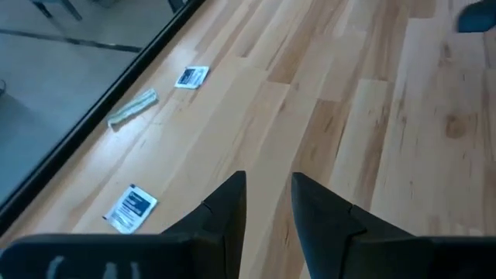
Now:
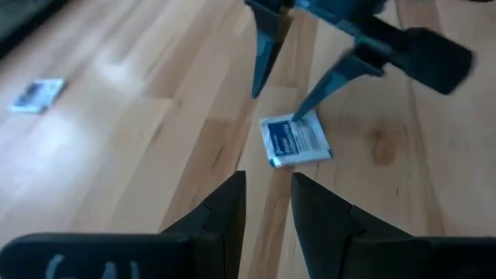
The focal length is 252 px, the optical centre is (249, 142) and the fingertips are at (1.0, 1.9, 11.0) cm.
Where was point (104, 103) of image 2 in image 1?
[240, 86]
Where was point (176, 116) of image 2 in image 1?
[294, 98]
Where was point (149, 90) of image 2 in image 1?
[272, 77]
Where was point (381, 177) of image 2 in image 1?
[451, 146]
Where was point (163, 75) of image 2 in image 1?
[282, 66]
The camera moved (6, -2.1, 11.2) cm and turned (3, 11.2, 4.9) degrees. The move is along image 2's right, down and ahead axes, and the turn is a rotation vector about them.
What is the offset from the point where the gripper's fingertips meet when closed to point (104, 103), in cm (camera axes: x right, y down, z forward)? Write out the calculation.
Same point in image 1: (240, 86)
Lens distortion: small
Corrected for the turn = (240, 86) rotated by (-3, -11.2, -4.9) degrees = (186, 101)
Disparity in x = 186 − 104 = 82 px
Pixels from centre = 186 − 249 = -63 px
Depth = (focal length × move right − pixels from centre × move ahead) ÷ disparity = (252 × 6 − (-63) × 11.2) ÷ 82 = (1512 − (-705.6)) ÷ 82 = 2217.6 ÷ 82 = 27.0 cm
Right of the camera ≈ -15.7 cm
Down from the camera ≈ -4.2 cm
Offset = (right, down, depth) − fingertips = (-15.7, -4.2, 27.0) − (1.0, 1.9, 11.0) = (-16.7, -6.1, 16.0) cm
If I closed now, would that point be between the fingertips? no
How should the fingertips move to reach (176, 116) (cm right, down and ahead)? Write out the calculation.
Same point in image 1: (294, 98)
Lens distortion: small
Corrected for the turn = (294, 98) rotated by (-3, -11.2, -4.9) degrees = (241, 111)
Disparity in x = 241 − 176 = 65 px
Pixels from centre = 241 − 249 = -8 px
Depth = (focal length × move right − pixels from centre × move ahead) ÷ disparity = (252 × 6 − (-8) × 11.2) ÷ 65 = (1512 − (-89.6)) ÷ 65 = 1601.6 ÷ 65 = 24.6 cm
Right of the camera = (x − centre x) × depth ÷ focal length = (176 − 249) × 24.6 ÷ 252 = -7.1 cm
Down from the camera = (y − centre y) × depth ÷ focal length = (116 − 142) × 24.6 ÷ 252 = -2.5 cm
Offset = (right, down, depth) − fingertips = (-7.1, -2.5, 24.6) − (1.0, 1.9, 11.0) = (-8.1, -4.4, 13.6) cm
If I closed now, would that point be between the fingertips? no
